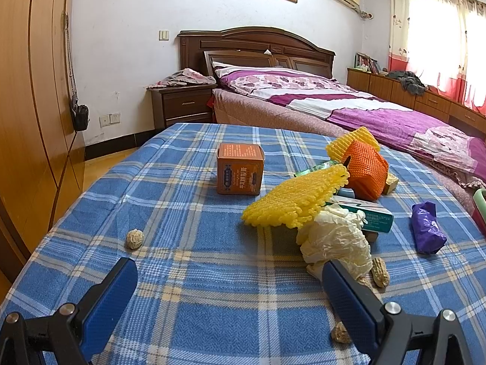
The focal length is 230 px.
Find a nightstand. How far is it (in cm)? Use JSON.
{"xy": [185, 103], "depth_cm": 158.9}
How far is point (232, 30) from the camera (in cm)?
173.1
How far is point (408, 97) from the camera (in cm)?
214.4
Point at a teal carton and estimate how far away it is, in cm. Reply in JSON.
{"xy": [370, 213], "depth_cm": 17.6}
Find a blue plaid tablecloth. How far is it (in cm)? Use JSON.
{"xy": [197, 284], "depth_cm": 15.6}
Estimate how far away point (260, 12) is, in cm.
178.6
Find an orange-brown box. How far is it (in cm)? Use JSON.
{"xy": [240, 168], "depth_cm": 23.9}
